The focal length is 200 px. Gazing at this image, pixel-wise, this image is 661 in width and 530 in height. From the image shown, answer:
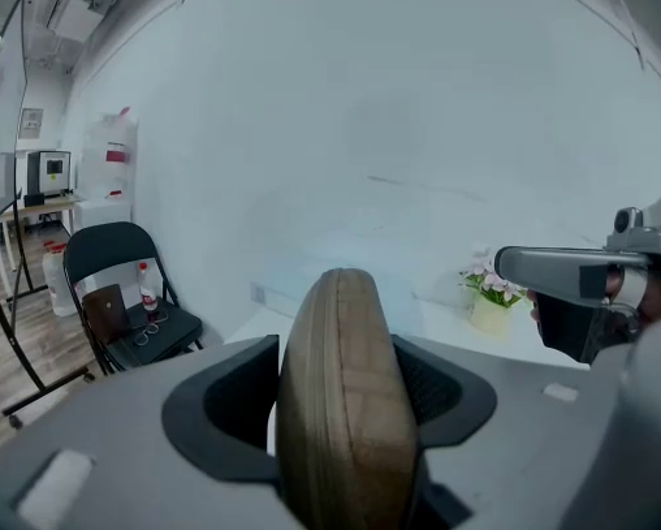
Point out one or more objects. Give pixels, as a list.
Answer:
- glasses case (346, 417)

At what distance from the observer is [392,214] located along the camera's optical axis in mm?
501

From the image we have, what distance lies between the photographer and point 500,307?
0.385 meters

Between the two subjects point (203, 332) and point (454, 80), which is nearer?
point (454, 80)

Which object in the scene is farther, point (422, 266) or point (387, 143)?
point (422, 266)

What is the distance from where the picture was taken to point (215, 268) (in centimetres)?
70.8

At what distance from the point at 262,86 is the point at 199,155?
13.54 inches

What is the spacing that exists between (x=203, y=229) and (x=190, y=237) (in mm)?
93

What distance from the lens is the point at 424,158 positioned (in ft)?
1.433

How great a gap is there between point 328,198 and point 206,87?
0.677m

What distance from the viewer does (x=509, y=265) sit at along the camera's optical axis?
0.111m

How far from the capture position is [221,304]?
748mm

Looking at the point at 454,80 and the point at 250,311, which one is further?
the point at 250,311

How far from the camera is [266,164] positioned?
1.784 feet

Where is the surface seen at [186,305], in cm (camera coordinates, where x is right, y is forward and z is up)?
(-68.7, 81.9, -20.6)

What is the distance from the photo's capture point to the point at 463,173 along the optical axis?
423mm

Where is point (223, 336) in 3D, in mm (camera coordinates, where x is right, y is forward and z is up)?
(-477, 801, -329)

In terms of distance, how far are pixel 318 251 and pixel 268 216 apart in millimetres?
195
